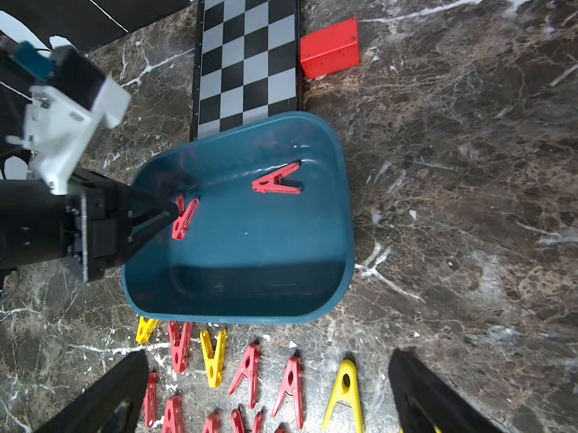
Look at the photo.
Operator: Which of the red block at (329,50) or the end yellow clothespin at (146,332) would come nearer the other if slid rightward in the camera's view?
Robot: The end yellow clothespin
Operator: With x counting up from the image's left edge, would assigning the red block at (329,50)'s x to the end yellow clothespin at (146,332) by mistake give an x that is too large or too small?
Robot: Too large
